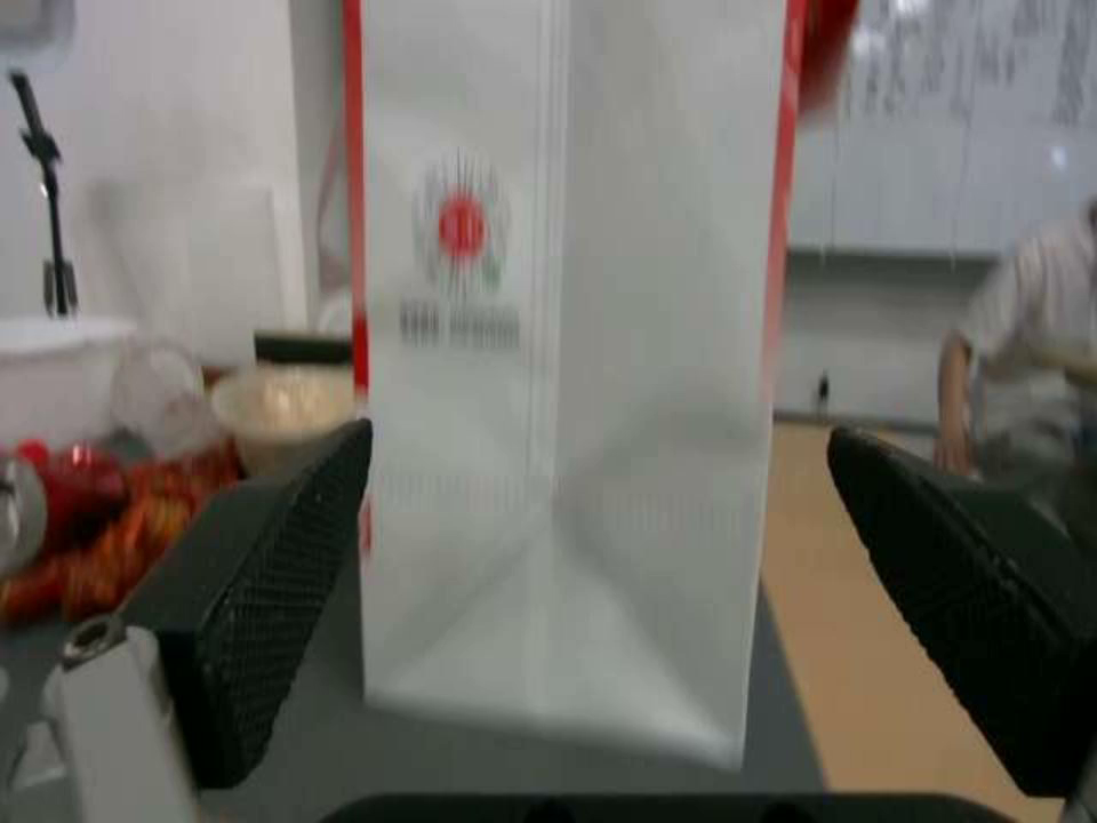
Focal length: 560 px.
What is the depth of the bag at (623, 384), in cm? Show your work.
True size ≈ 17.8 cm
Edges: (369, 384), (769, 384)
Size in the image = 769 - 369 = 400 px
Depth = focal length · true size / size in the image = 560 · 17.8 / 400 = 24.9 cm
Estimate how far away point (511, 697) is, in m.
0.272
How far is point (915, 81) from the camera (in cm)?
221.4
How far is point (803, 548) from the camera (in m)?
0.409
